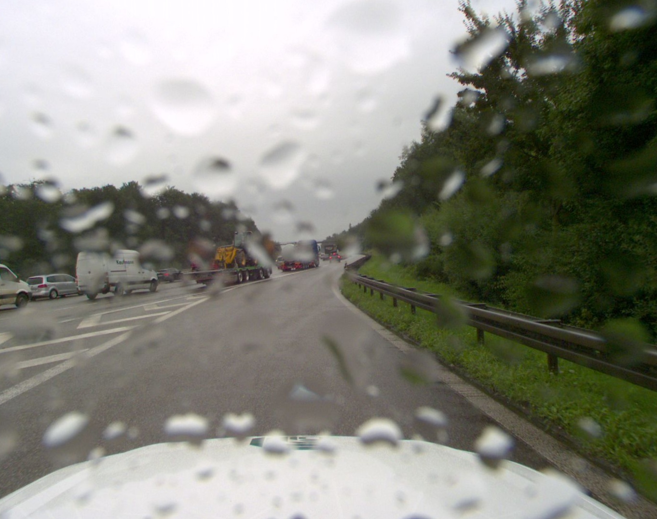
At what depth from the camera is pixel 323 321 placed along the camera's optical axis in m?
11.3

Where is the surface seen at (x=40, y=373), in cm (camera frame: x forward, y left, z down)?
(631, 413, 161)

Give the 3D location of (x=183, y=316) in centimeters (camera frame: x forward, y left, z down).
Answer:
(1303, 420, 161)

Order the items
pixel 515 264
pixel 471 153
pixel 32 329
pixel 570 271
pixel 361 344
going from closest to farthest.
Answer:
1. pixel 361 344
2. pixel 32 329
3. pixel 570 271
4. pixel 515 264
5. pixel 471 153

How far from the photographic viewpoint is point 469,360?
628cm

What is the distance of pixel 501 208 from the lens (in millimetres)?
20020

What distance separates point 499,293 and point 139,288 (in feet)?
64.0

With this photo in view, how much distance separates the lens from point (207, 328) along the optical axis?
1054 centimetres

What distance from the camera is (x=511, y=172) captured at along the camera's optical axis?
56.5ft

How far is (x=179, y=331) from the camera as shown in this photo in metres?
10.3

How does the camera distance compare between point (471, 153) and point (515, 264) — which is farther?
point (471, 153)

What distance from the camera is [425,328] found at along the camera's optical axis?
903cm

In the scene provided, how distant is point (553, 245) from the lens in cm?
1473

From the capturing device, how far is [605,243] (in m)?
10.6

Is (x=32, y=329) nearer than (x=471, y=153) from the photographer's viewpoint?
Yes

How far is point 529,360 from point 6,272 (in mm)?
23875

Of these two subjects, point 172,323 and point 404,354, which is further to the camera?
point 172,323

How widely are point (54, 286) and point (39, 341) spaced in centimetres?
2391

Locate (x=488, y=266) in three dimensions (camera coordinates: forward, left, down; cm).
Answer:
(1701, -550, 26)

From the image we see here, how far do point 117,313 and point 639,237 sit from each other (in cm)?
1382

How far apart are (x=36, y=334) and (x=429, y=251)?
1851 centimetres

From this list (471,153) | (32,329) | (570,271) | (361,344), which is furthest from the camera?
(471,153)

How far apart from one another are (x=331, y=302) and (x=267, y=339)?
7676mm
